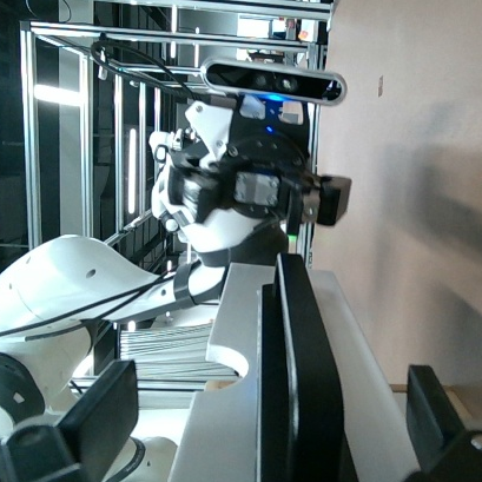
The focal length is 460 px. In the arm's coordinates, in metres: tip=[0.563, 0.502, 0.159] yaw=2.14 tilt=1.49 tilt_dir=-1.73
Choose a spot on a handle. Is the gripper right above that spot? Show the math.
Handle: at (303, 393)
Spot straight below the gripper: (275, 372)
Offset right in the picture: about 0.031 m
Offset up in the picture: about -0.014 m
Picture right, in the arm's axes = (cos(yaw), sin(yaw)) = (cos(2.14), sin(2.14)) = (-0.539, 0.842)
Picture up, in the arm's axes = (-sin(yaw), cos(yaw)) = (-0.842, -0.539)
Move = offset right * picture right + offset up * picture up = 0.031 * (-0.539, 0.842) + (-0.014) * (-0.842, -0.539) = (-0.005, 0.034) m
Target = tip + move = (0.563, 0.502) + (-0.005, 0.034) = (0.558, 0.536) m
Length of the move = sqrt((-0.005)^2 + 0.034^2) = 0.034 m
Lined up (within 0.02 m)? 0.034 >= 0.02, so no
